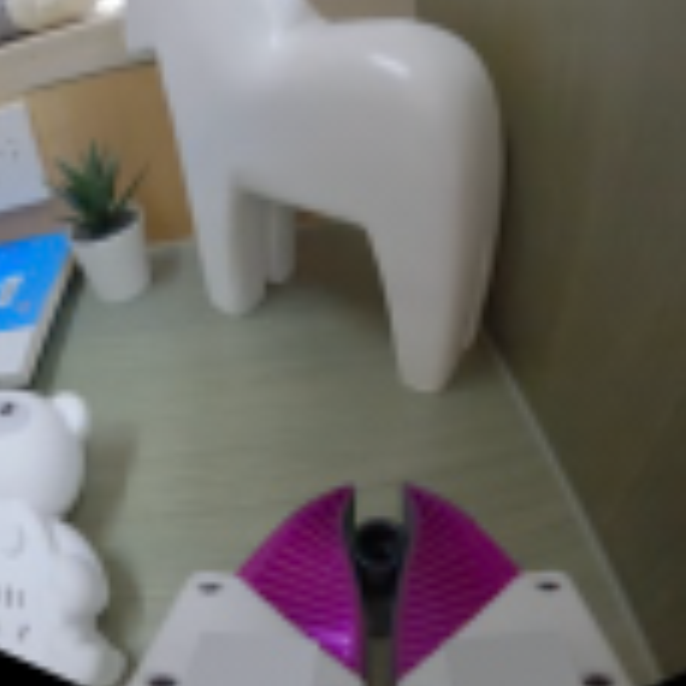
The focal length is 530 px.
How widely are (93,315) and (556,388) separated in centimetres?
31.3

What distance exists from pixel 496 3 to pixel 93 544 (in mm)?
334

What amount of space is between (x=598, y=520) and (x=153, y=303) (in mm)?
317

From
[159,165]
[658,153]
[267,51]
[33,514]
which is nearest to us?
[658,153]

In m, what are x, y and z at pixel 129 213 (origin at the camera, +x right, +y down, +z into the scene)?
(-0.157, -0.091, 0.355)

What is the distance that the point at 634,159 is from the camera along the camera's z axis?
148 millimetres

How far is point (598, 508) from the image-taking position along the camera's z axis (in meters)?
0.211

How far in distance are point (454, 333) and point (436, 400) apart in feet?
0.145

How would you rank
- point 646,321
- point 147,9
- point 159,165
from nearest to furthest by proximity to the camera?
1. point 646,321
2. point 147,9
3. point 159,165

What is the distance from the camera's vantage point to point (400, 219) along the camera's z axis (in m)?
0.223

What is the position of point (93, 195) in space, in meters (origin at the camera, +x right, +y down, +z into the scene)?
(-0.173, -0.096, 0.323)

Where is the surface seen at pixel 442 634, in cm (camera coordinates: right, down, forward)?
(1.7, 5.4, 8.5)

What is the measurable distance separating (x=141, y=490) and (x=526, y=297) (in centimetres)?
22.1

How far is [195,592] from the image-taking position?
0.095 m

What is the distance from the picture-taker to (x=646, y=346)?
6.42 inches

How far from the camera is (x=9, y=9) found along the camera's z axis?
288 mm

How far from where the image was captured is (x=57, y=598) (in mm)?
171

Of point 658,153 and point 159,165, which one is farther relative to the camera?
point 159,165

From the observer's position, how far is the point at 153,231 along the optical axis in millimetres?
414

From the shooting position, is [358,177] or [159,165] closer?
[358,177]

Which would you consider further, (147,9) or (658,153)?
(147,9)

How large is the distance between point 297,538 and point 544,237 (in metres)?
0.175

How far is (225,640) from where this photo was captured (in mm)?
82
